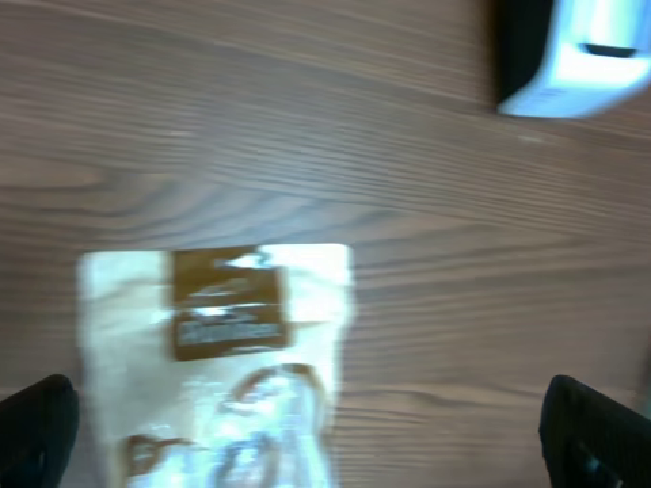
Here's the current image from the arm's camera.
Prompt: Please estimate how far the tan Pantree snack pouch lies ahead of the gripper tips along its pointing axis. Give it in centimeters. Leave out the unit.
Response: 12.9

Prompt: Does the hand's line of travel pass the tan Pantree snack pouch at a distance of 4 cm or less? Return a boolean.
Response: false

